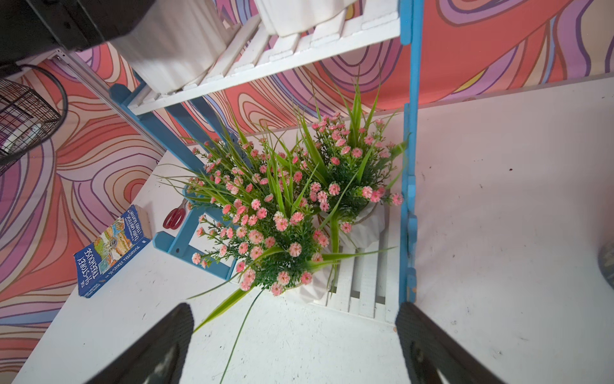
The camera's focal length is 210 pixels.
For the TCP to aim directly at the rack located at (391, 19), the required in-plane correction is 5 centimetres to the right and 11 centimetres up.
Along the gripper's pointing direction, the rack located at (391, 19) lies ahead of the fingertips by 8 centimetres.
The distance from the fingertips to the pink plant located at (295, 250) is 10 centimetres.
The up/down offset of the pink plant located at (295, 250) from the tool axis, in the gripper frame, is 4 centimetres down.
